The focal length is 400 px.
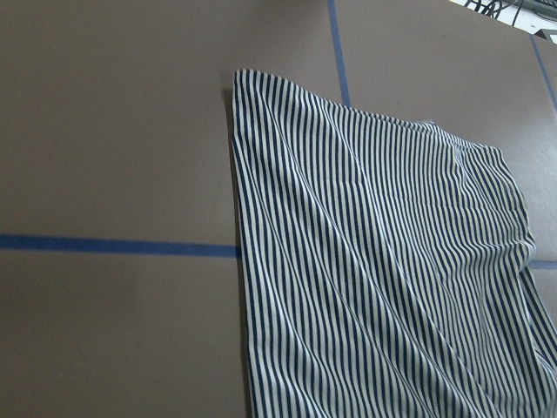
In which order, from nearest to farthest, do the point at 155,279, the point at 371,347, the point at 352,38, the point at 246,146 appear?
the point at 155,279, the point at 371,347, the point at 246,146, the point at 352,38

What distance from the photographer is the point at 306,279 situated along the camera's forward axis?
32.7 cm

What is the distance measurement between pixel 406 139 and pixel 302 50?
0.480 feet

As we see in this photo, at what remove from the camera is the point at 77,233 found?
274mm

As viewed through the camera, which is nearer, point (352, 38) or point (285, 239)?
point (285, 239)

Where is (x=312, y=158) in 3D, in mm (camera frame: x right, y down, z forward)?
(30, -48, 372)

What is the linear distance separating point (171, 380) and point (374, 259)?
0.636 feet

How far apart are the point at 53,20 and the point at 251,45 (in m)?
0.174

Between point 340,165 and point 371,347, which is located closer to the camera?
point 371,347

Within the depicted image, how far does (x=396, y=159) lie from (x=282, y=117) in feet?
0.432

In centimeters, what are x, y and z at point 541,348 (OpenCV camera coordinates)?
(26.4, 13.8, 40.4)

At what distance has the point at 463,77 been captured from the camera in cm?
54.2

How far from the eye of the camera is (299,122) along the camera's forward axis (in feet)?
1.229

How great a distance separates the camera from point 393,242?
37.7 cm

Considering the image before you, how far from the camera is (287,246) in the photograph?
33.2 cm

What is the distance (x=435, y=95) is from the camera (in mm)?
501

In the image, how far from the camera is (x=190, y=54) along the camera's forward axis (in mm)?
368

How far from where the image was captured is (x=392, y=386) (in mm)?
324

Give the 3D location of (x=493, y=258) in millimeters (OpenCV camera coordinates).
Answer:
(223, 49, 422)

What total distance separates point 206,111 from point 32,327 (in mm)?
210

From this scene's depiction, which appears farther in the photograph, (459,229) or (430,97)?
(430,97)

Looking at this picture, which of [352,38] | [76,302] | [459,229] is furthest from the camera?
[352,38]

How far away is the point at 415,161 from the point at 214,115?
0.216m
